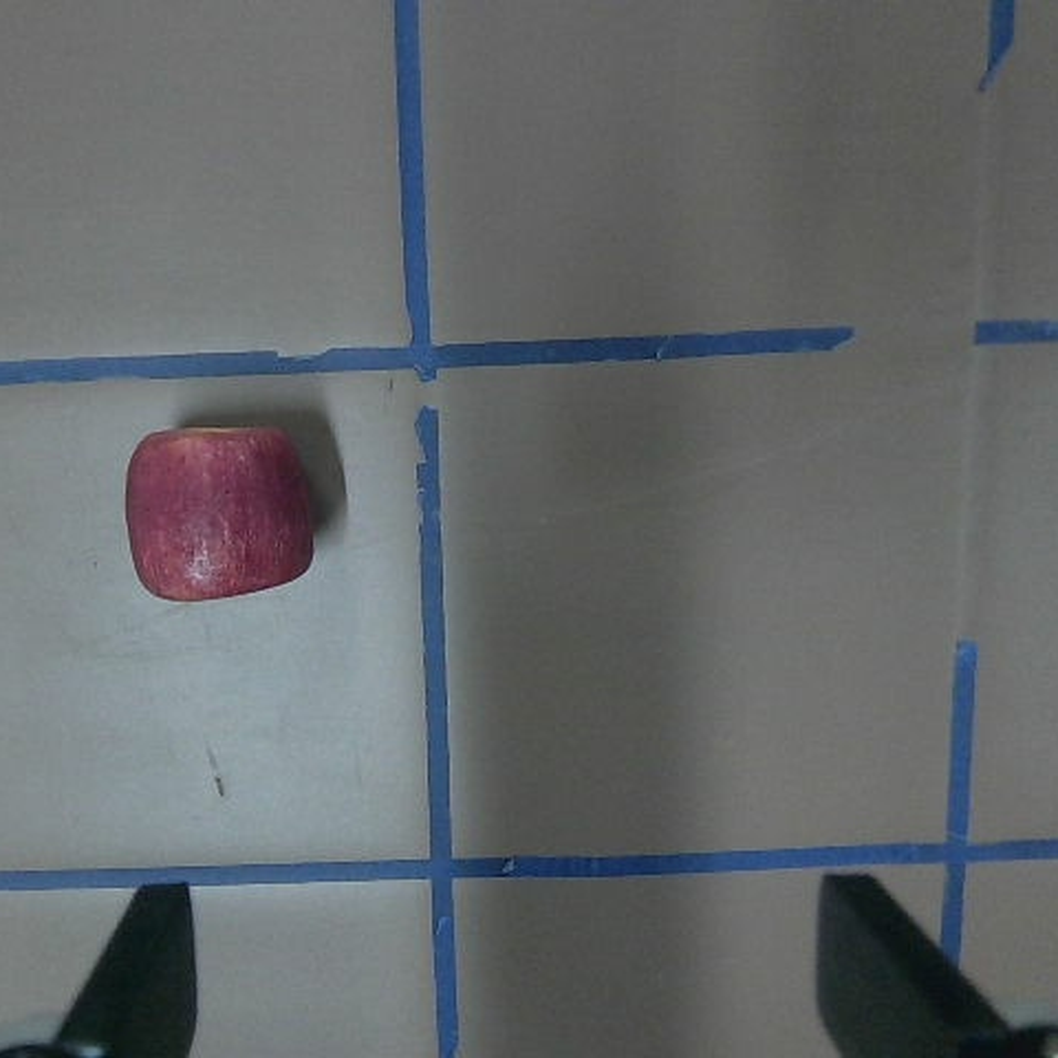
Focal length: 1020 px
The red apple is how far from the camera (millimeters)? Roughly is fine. 383 mm
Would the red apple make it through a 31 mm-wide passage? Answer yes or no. No
